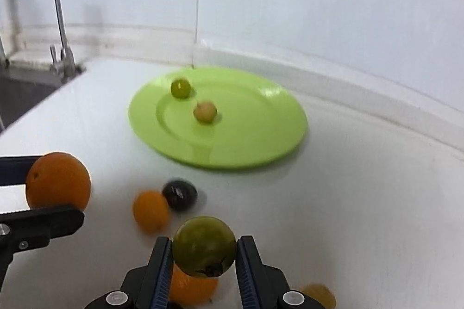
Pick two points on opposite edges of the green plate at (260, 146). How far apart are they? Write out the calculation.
Real size ~ 21.9 cm
Edges: (127, 109), (308, 128)
Size in pixels = sqrt((308 - 127)**2 + (128 - 109)**2) = 182 px
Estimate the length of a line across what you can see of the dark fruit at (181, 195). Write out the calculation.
Real size ~ 2.9 cm
Edges: (173, 179), (189, 210)
Size in pixels = sqrt((189 - 173)**2 + (210 - 179)**2) = 35 px
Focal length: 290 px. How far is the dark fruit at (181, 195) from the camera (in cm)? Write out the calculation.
Distance = focal length * real size / size in pixels = 290 * 2.9 / 35 = 24.0 cm
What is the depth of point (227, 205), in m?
0.26
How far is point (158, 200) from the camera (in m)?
0.23
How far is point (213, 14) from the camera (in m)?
0.41
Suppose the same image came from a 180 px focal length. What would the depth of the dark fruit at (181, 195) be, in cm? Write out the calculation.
Distance = focal length * real size / size in pixels = 180 * 2.9 / 35 = 14.9 cm
